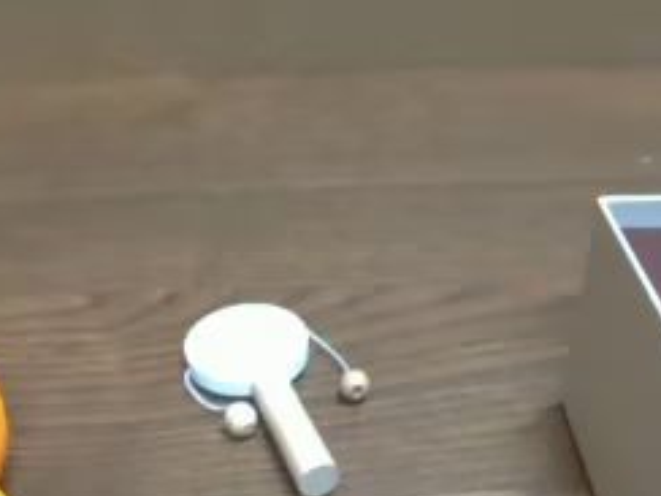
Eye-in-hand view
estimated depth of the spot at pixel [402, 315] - 38.8 centimetres
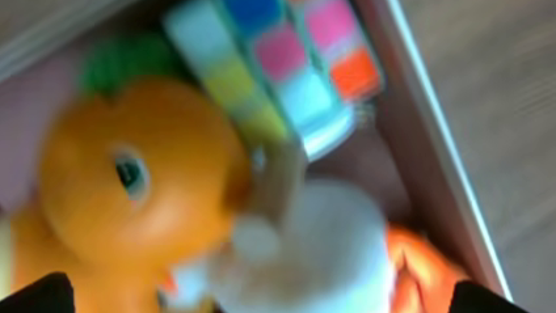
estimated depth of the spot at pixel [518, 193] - 24.3 centimetres
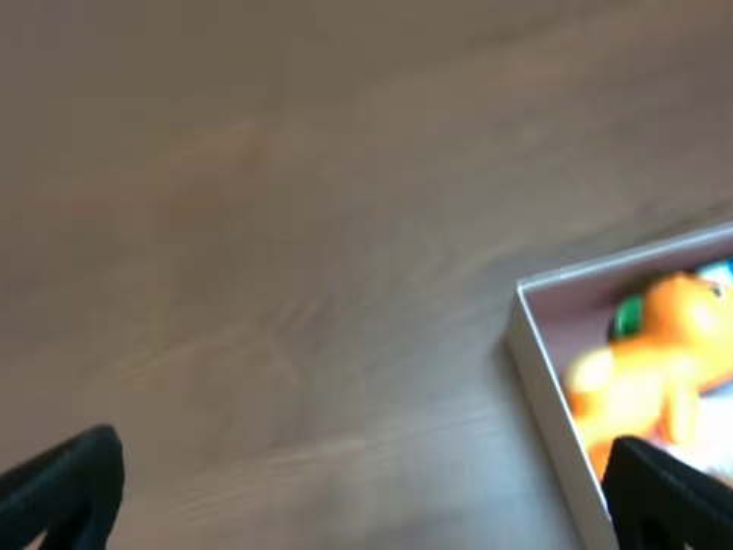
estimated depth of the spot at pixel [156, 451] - 40.4 centimetres
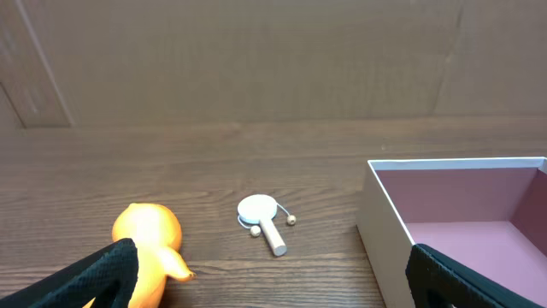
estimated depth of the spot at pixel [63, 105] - 58.7 centimetres
